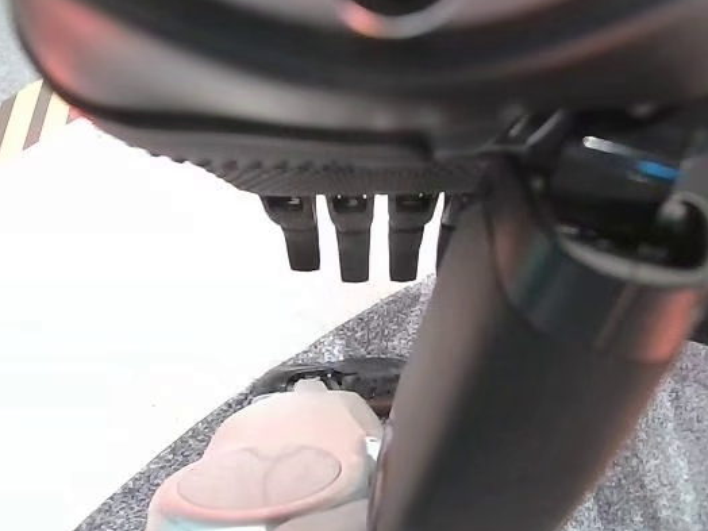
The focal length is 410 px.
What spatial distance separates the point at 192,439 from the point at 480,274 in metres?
0.477

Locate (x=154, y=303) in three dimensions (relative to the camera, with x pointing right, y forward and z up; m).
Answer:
(-0.227, 0.484, -0.044)

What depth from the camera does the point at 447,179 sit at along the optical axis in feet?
0.238

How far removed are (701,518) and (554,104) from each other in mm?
633

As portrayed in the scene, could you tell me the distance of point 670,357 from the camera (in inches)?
1.93

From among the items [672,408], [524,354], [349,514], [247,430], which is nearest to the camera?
[524,354]

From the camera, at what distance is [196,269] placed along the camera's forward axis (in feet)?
1.625

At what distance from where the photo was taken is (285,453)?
182mm

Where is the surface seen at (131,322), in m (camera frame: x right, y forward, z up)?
(-0.249, 0.478, -0.065)

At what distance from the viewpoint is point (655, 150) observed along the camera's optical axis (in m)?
0.049

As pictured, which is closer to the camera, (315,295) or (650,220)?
(650,220)

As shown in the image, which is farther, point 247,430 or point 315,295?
point 315,295

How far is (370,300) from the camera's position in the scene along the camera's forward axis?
49.6 centimetres

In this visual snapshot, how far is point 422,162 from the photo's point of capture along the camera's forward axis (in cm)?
6.4

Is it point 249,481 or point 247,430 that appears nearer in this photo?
point 249,481

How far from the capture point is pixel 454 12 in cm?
4.6

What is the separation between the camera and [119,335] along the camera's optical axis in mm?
473

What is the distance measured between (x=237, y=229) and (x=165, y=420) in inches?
9.03

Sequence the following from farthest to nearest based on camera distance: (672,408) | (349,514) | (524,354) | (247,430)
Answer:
(672,408)
(247,430)
(349,514)
(524,354)

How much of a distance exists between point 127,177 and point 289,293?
0.237m

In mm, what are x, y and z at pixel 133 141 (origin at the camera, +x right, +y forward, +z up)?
(-33, 65, 18)

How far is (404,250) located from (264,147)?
116 mm
